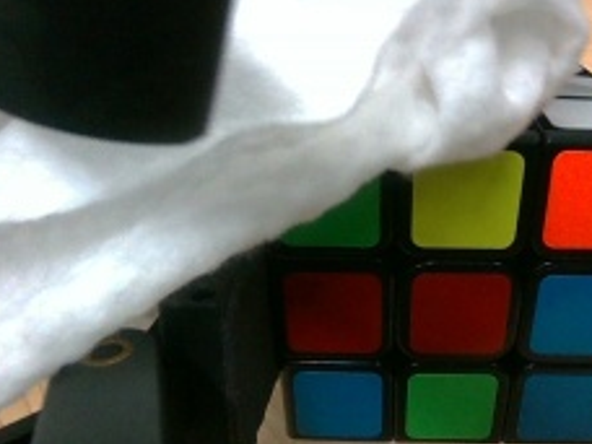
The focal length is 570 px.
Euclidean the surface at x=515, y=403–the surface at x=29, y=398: 16.2 centimeters
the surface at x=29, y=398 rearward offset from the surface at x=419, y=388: 10.3 centimeters
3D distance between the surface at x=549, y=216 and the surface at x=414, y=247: 2.0 centimeters
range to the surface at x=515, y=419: 9.1 centimeters
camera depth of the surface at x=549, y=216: 7.7 centimeters
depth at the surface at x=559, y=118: 7.7 centimeters
